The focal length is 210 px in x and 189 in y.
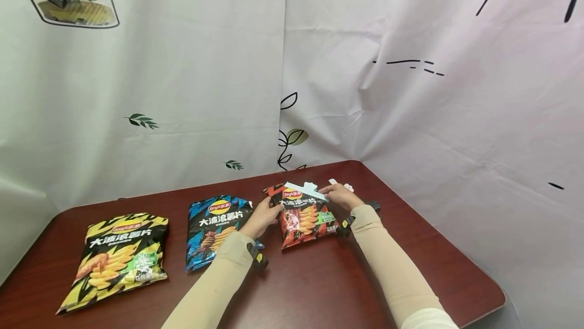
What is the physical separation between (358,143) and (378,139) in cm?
9.6

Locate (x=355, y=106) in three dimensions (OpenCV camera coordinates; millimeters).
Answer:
(194, -213, 686)

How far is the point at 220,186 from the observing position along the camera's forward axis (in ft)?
2.82

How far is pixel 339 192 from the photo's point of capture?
538 millimetres

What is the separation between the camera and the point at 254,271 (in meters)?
0.44

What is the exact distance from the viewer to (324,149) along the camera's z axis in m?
0.80

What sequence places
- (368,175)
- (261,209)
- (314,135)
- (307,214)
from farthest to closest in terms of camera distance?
(368,175) → (314,135) → (307,214) → (261,209)

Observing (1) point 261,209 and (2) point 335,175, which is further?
(2) point 335,175

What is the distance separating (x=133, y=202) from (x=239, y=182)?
0.88 m

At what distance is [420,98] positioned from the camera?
53.8 centimetres

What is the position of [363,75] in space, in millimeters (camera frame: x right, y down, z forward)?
(197, -292, 616)

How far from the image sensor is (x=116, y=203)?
1173 millimetres

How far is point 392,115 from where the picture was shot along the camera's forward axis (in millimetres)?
637

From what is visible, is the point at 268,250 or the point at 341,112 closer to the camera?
the point at 268,250

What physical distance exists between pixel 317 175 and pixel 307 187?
17.7cm

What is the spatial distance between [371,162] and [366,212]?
1.307 ft

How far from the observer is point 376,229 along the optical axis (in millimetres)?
431

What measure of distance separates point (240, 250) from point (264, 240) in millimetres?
166

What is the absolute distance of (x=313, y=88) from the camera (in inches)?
24.55

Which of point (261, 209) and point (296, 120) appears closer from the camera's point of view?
point (261, 209)

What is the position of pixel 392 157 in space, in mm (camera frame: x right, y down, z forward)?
(317, -28, 697)

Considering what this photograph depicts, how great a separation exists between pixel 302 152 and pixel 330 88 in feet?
0.85

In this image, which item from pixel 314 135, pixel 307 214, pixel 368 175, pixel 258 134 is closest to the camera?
pixel 307 214
